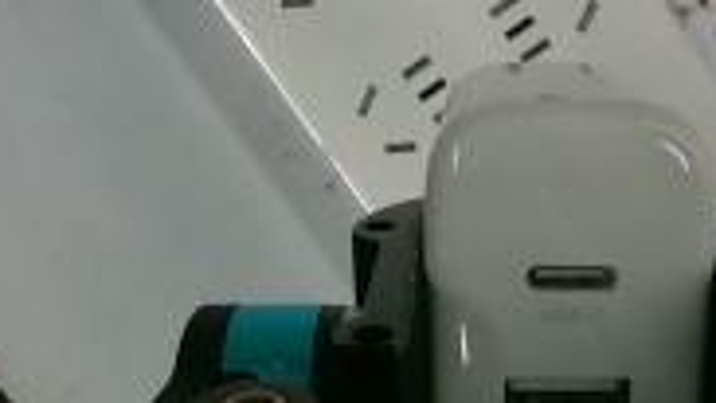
(1) What distance is the point at (393,60) from the camera at?
A) 20.2 centimetres B) 44.1 centimetres
Solution: A
(2) Need the farther of the white charger located at (569,338) and the point at (99,334) from the camera.
A) the white charger located at (569,338) B) the point at (99,334)
Solution: B
(3) Depth to the point at (138,401), please.
A) 16.7 centimetres B) 26.3 centimetres
Solution: B
(4) How far is the point at (561,181) from where the picture was taken?
A) 8.7 centimetres B) 12.8 centimetres
Solution: A
(5) What's the distance from my viewpoint to the point at (483,271)?
A) 16.9 centimetres B) 9.0 centimetres
Solution: B
(6) Find which of the point at (557,1) and the point at (107,385) lies farther from the camera.
A) the point at (557,1) B) the point at (107,385)
Solution: B
(7) Between the point at (393,60) and the white charger located at (569,338), how far is it?
A) 12.3 centimetres B) 18.7 centimetres C) 43.3 centimetres D) 28.4 centimetres
Solution: A
